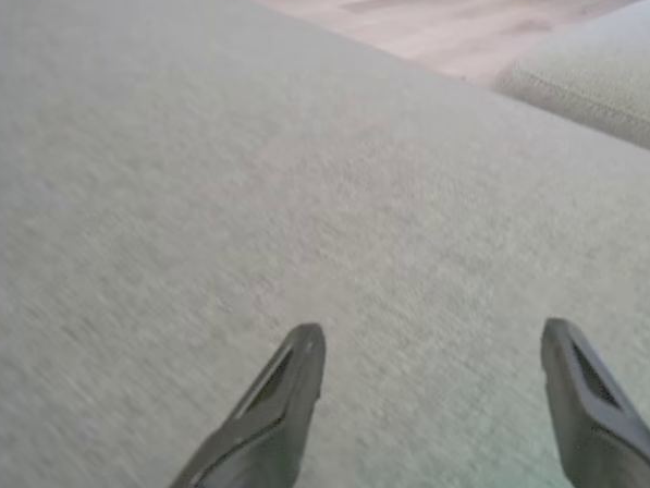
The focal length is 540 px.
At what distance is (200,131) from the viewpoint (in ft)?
0.710

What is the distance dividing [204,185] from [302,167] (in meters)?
0.034

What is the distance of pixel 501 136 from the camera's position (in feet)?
0.784

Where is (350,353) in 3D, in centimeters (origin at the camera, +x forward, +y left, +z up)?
(13.0, -0.6, -2.7)

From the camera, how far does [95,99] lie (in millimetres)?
235

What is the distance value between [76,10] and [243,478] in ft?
1.073

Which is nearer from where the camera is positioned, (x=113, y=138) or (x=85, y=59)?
(x=113, y=138)

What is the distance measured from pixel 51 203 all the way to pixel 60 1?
21.9 cm

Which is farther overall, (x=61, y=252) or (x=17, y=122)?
(x=17, y=122)

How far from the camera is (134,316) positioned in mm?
140

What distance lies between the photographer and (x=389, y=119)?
0.239 metres

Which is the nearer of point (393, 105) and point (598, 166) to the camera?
point (598, 166)

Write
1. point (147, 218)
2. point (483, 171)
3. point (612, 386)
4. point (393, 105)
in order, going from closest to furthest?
point (612, 386)
point (147, 218)
point (483, 171)
point (393, 105)

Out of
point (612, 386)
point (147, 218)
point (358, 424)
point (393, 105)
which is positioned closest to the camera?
point (612, 386)

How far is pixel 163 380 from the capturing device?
0.409ft

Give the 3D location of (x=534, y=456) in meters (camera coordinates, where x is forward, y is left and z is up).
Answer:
(0.106, -0.045, -0.046)

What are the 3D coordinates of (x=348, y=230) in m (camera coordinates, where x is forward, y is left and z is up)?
(0.168, -0.008, 0.004)

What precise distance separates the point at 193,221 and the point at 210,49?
0.515 ft

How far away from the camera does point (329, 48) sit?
32.2 cm

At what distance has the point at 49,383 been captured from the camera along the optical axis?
125mm

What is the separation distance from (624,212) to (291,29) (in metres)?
0.234

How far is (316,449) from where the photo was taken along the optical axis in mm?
110

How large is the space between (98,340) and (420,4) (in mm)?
1987
